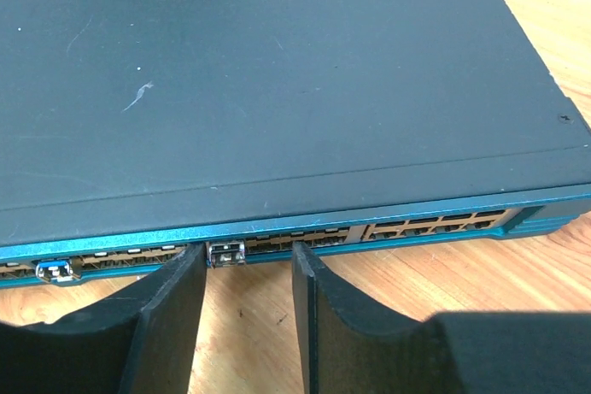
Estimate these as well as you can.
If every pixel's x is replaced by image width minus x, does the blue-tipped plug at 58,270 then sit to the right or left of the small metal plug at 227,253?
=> right
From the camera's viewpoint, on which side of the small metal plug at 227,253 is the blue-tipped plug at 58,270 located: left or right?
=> left
